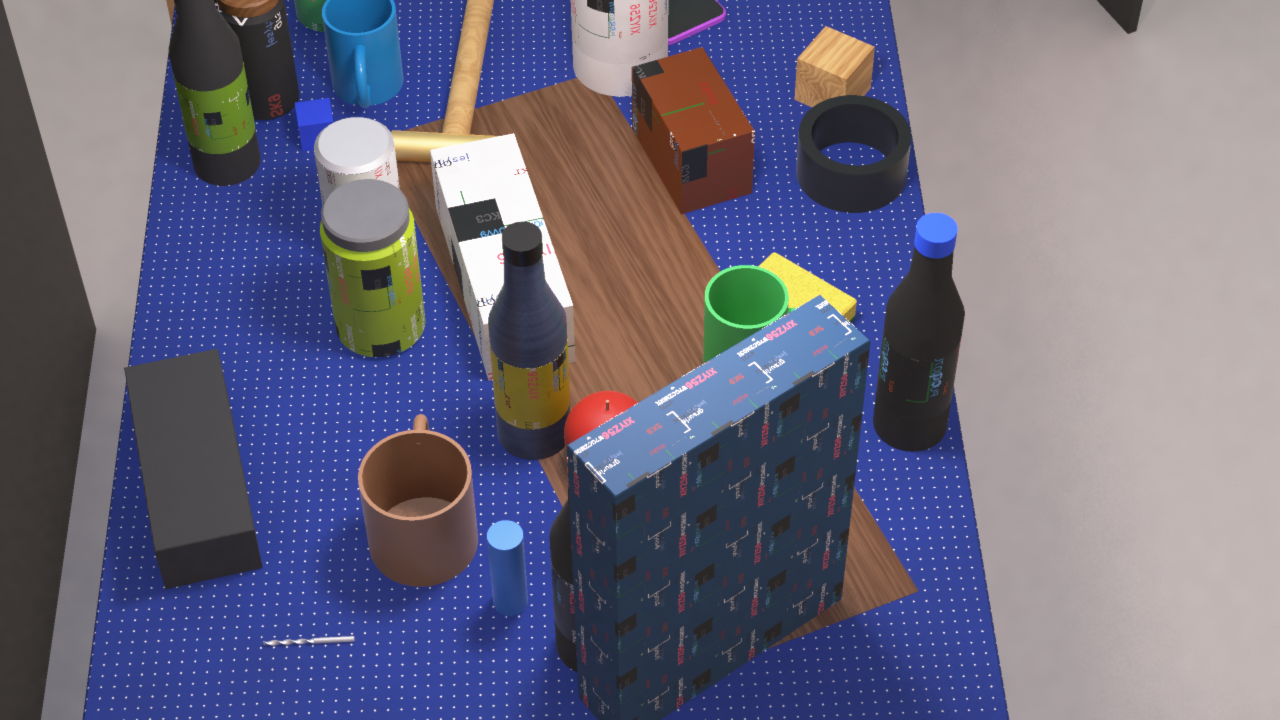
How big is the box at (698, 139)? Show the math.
Actual size ≈ 13.9 cm
Opposite edges: (654, 61), (732, 198)
Apparent size = √((732 − 654)² + (198 − 61)²) = 158 px
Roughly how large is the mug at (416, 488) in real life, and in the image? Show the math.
Actual size ≈ 12.0 cm
Opposite edges: (407, 430), (432, 585)
Apparent size = √((432 − 407)² + (585 − 430)²) = 157 px
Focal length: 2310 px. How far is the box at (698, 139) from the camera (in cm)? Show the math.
Depth = focal length × actual size ÷ apparent size = 2310 × 13.9 ÷ 158 = 203.2 cm
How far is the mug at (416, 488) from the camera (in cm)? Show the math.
Depth = focal length × actual size ÷ apparent size = 2310 × 12.0 ÷ 157 = 176.6 cm
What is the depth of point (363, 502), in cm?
172.5
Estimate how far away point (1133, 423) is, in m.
2.717
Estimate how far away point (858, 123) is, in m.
2.054
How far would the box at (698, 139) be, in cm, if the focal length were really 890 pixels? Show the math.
Depth = focal length × actual size ÷ apparent size = 890 × 13.9 ÷ 158 = 78.3 cm
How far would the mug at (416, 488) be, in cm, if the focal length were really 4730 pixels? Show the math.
Depth = focal length × actual size ÷ apparent size = 4730 × 12.0 ÷ 157 = 361.5 cm
